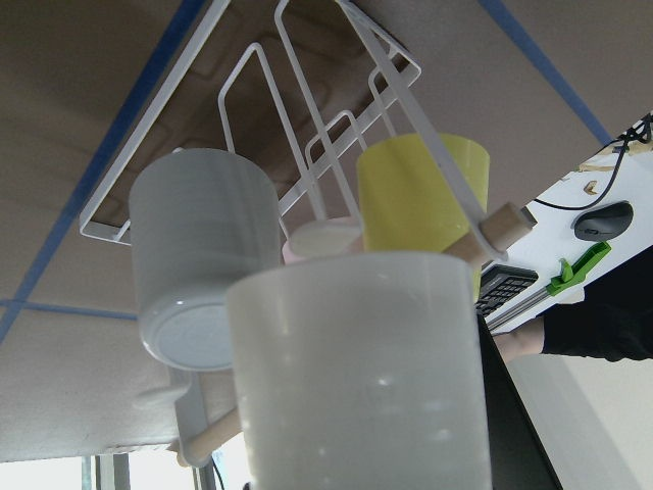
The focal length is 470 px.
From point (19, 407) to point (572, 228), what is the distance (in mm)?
862

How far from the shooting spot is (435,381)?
11.4cm

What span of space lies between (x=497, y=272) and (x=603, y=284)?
1.591ft

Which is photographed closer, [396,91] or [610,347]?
[396,91]

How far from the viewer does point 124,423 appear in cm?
66.5

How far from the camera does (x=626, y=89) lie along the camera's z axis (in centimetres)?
40.5

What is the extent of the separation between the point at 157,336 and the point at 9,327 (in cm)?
31.6

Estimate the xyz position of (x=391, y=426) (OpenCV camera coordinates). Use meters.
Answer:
(0.014, 0.041, 0.107)

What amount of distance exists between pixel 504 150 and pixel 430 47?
5.97 inches

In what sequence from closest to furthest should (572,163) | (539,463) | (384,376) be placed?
(384,376)
(572,163)
(539,463)

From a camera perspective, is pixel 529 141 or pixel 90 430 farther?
pixel 90 430

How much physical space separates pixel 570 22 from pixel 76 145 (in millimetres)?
341

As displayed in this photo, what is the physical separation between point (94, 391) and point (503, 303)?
0.763m

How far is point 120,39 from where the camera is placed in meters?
0.248

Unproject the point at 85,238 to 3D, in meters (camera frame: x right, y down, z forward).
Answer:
(-0.183, -0.004, 0.356)

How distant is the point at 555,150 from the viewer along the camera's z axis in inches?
17.55

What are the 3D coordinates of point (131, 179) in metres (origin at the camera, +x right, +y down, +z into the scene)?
(-0.135, -0.044, 0.324)

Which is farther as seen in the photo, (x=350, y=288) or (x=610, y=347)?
(x=610, y=347)

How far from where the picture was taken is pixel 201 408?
0.297 meters

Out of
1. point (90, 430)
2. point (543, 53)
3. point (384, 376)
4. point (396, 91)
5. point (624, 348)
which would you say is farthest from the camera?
point (624, 348)

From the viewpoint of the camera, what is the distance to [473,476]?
117mm

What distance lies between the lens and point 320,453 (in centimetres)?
10.8

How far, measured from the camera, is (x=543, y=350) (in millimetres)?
1252
